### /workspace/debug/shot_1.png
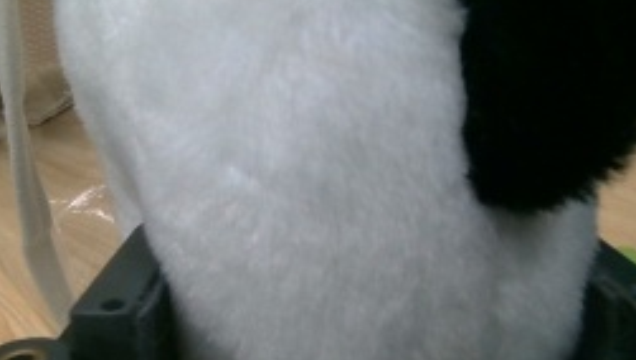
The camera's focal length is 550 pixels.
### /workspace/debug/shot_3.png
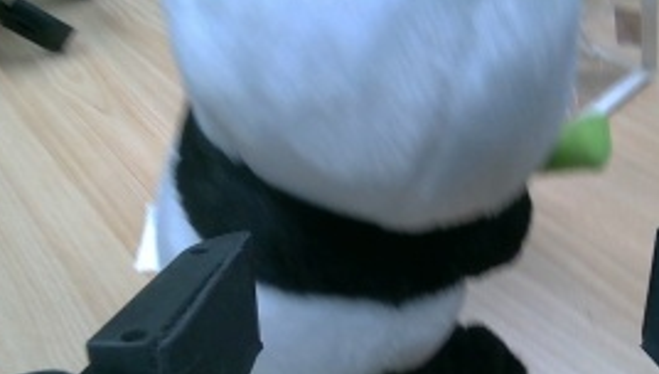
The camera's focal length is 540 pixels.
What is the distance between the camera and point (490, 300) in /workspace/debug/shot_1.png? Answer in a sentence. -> Point (490, 300) in /workspace/debug/shot_1.png sits 0.07 metres from the camera.
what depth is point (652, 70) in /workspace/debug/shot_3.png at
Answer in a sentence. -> The camera depth at point (652, 70) in /workspace/debug/shot_3.png is 0.37 metres.
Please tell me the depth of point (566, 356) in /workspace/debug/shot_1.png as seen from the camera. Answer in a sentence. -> The camera sees point (566, 356) in /workspace/debug/shot_1.png at a depth of 0.07 metres.
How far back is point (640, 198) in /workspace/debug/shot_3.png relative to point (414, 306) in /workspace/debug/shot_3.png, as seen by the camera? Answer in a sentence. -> How much farther point (640, 198) in /workspace/debug/shot_3.png is than point (414, 306) in /workspace/debug/shot_3.png from the camera: 0.14 metres.
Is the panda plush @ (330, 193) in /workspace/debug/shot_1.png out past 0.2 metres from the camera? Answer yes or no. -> No
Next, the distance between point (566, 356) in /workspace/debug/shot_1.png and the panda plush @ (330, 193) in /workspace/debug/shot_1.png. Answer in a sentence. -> The real-world distance between point (566, 356) in /workspace/debug/shot_1.png and the panda plush @ (330, 193) in /workspace/debug/shot_1.png is approximately 0.04 metres.
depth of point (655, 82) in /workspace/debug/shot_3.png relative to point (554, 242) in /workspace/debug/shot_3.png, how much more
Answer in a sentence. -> The front-to-back separation from point (554, 242) in /workspace/debug/shot_3.png back to point (655, 82) in /workspace/debug/shot_3.png is 0.11 metres.
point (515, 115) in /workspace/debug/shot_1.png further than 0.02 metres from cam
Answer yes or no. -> Yes
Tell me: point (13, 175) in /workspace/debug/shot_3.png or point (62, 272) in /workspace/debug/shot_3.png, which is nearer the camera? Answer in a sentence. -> For point (13, 175) in /workspace/debug/shot_3.png versus point (62, 272) in /workspace/debug/shot_3.png, closer to the camera is point (62, 272) in /workspace/debug/shot_3.png.
